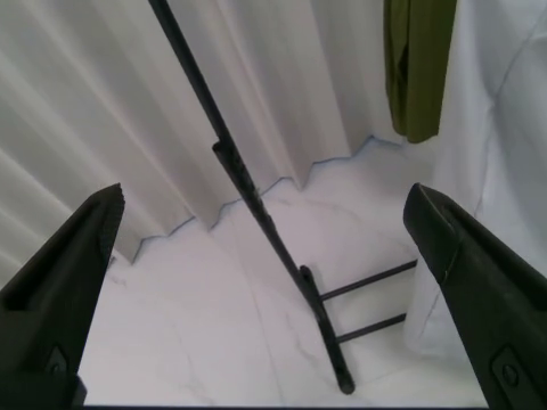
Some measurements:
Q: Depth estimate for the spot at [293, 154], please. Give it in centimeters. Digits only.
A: 141.4
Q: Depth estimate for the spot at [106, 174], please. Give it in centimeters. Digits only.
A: 126.8
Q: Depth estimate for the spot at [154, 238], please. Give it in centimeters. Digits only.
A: 156.6
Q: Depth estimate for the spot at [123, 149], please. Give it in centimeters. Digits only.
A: 122.4
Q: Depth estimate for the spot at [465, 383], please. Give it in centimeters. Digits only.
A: 92.8
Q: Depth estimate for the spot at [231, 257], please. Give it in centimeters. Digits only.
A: 138.1
